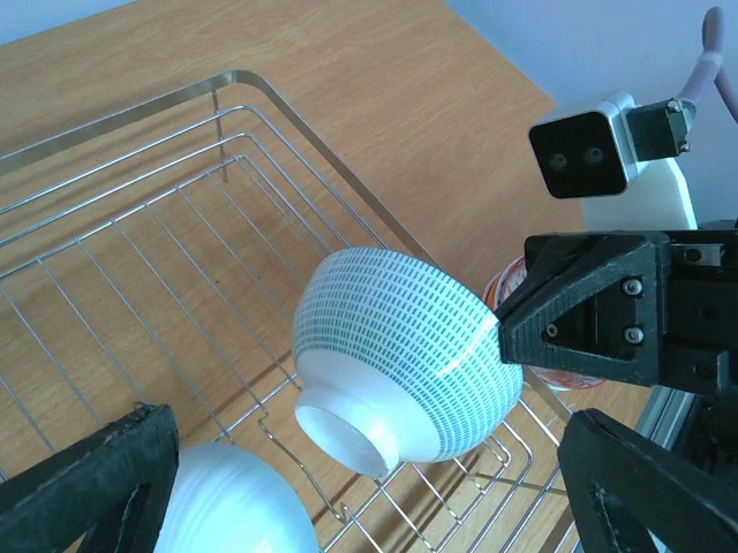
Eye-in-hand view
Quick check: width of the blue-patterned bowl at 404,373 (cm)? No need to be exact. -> Probably around 10 cm.
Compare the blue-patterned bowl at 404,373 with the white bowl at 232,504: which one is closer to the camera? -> That's the blue-patterned bowl.
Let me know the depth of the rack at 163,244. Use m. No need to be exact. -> Estimated at 0.40 m.
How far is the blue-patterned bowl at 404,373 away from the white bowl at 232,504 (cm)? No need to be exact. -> They're about 13 cm apart.
